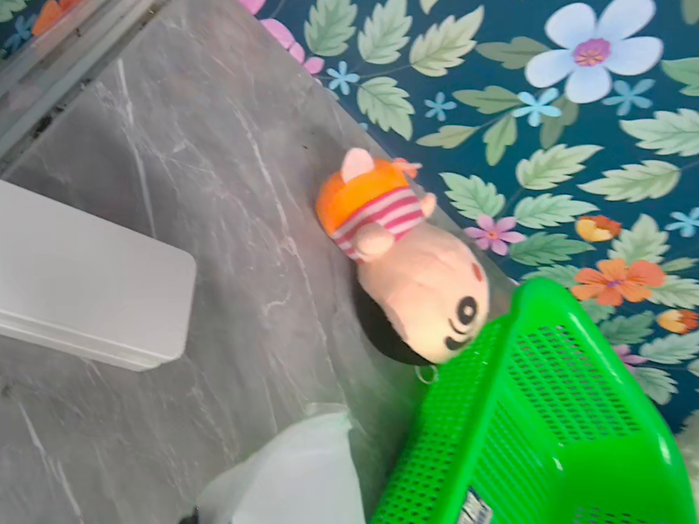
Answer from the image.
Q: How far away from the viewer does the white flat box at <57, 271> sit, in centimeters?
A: about 21.8 centimeters
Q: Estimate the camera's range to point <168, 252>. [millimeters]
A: about 267 millimeters
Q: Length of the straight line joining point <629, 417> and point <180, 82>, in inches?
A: about 20.1 inches
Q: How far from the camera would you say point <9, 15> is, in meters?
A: about 0.285 meters
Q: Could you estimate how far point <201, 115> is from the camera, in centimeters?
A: about 38.9 centimeters
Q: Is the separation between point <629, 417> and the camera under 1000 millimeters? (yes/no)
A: yes
